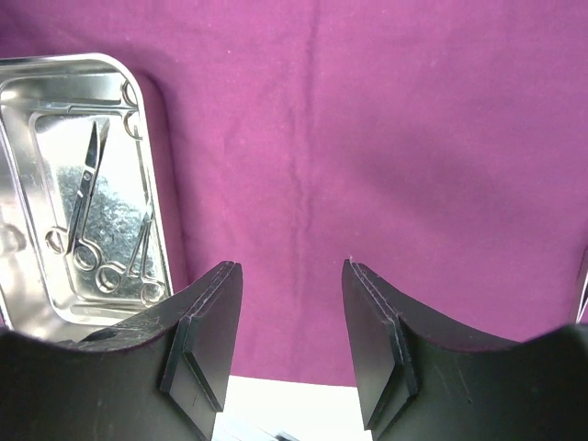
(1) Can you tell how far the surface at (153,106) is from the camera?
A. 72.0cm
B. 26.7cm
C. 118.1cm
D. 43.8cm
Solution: B
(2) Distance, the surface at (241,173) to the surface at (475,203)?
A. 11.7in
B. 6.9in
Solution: B
